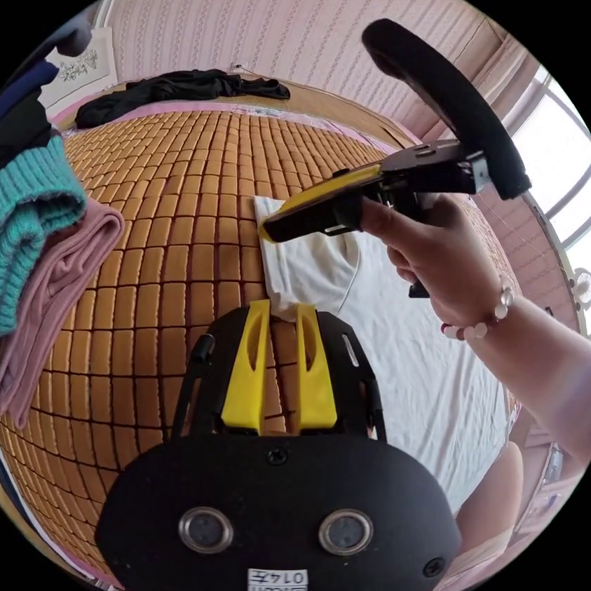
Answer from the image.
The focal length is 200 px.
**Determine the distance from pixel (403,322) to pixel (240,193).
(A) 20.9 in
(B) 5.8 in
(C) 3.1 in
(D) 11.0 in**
D

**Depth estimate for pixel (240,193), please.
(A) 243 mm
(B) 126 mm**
A

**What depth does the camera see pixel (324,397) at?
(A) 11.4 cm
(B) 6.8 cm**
B

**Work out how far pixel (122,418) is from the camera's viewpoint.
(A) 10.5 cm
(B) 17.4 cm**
A

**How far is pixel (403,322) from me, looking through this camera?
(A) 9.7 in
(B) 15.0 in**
A

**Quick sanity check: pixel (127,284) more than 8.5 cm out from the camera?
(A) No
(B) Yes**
B

